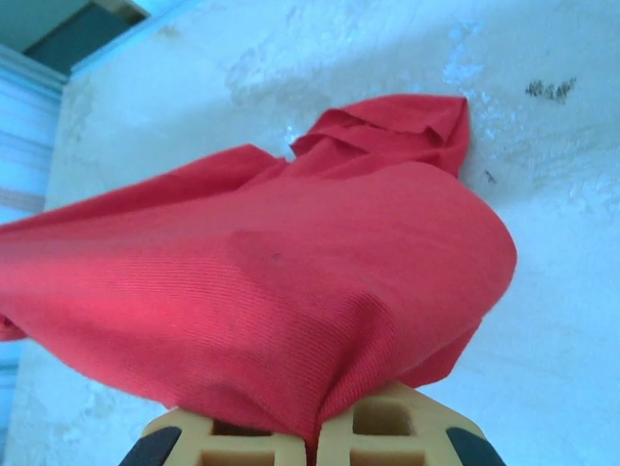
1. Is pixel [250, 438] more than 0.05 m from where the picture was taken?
Yes.
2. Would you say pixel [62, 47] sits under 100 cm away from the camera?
No.
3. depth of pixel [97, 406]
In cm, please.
52.4 cm.
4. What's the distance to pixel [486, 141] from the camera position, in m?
0.310 m.
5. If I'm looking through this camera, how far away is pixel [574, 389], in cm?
25.1 cm.
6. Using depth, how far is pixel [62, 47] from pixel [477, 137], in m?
3.471 m.
